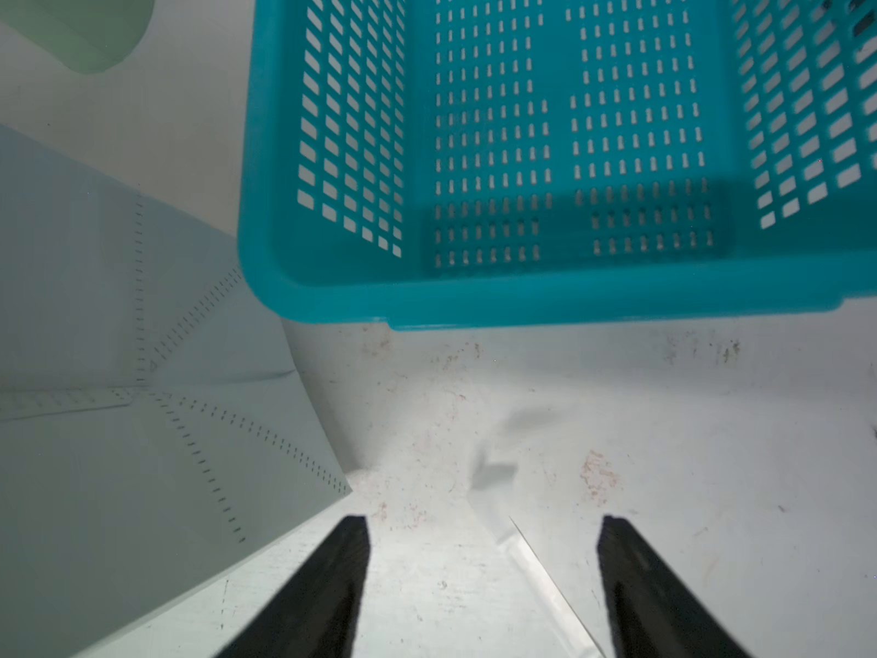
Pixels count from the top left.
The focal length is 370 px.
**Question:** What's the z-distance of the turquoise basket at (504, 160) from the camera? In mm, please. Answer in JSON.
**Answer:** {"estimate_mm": 245}

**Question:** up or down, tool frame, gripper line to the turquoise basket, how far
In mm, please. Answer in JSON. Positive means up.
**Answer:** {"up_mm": 70}

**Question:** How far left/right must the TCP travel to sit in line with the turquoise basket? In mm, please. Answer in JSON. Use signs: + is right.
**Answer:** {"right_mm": 16}

